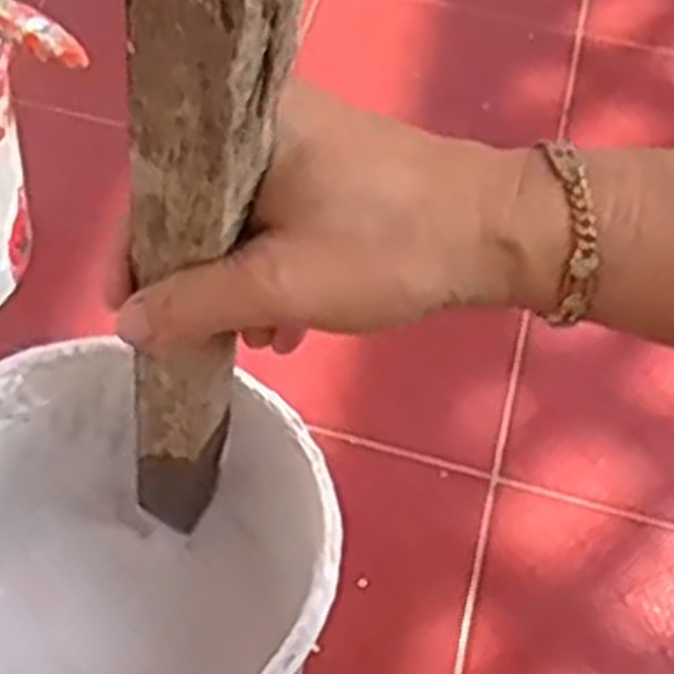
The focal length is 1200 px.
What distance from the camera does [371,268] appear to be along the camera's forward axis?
330mm

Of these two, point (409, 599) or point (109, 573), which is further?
point (409, 599)

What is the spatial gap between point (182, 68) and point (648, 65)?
70.2 centimetres

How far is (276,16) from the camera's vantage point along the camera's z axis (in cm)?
26.9

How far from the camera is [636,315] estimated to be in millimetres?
338

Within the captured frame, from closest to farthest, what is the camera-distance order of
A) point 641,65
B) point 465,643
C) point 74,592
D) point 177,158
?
1. point 177,158
2. point 74,592
3. point 465,643
4. point 641,65

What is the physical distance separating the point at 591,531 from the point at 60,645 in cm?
30.5

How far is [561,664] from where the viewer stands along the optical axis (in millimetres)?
644

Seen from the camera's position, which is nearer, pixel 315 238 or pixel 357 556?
pixel 315 238

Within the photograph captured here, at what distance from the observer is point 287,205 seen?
33.1 cm

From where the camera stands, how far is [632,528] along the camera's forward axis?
0.695 meters

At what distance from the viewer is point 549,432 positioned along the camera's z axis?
712mm

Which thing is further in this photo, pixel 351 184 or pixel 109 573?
pixel 109 573

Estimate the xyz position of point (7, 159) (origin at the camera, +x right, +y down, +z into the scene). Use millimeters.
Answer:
(-185, -100, 658)

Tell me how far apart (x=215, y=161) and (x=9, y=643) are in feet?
1.113

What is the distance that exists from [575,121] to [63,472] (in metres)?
0.467

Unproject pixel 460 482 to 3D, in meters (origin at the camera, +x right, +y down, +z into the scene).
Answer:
(0.070, 0.084, 0.699)

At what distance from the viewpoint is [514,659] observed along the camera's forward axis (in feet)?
2.108

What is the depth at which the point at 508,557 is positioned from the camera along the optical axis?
0.677 metres

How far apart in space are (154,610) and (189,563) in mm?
29

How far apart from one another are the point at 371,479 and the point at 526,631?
0.118m

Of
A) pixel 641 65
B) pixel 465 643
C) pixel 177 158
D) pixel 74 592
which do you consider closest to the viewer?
pixel 177 158

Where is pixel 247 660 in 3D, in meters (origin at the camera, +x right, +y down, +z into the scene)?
(-0.043, 0.154, 0.570)
